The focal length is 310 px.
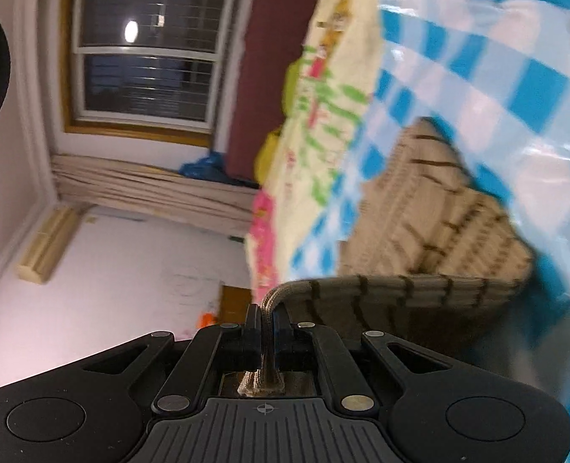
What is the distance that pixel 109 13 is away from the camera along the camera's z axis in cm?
176.9

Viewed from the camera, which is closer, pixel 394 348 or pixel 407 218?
pixel 394 348

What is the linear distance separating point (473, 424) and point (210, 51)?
2.551 m

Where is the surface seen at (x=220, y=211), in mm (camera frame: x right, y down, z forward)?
(-532, -163, 2576)

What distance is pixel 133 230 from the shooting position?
2.572 meters

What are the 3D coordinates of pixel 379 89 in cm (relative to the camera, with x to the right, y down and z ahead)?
(16.9, -24.9, 49.8)

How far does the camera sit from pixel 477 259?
0.236 m

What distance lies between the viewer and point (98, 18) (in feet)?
5.819

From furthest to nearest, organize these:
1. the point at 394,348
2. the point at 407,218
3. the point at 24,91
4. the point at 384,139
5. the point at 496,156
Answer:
the point at 24,91, the point at 384,139, the point at 407,218, the point at 496,156, the point at 394,348

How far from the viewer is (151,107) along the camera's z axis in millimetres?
2388

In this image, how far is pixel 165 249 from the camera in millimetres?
2526

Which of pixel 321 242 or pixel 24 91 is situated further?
pixel 24 91

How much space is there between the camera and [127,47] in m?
1.983

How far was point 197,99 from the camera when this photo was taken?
2.370 m

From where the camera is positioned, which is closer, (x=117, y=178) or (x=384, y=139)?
(x=384, y=139)

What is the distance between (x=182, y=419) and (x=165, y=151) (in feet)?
8.941

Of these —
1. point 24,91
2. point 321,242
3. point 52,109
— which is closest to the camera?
point 321,242

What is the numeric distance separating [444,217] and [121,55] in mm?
2697

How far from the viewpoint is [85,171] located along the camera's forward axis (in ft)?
7.956

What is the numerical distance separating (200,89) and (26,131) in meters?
1.591

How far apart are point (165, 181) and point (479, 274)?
101.14 inches

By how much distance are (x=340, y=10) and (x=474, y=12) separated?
0.598 meters

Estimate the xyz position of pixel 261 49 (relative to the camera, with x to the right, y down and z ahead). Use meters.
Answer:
(-0.140, -1.211, 1.846)
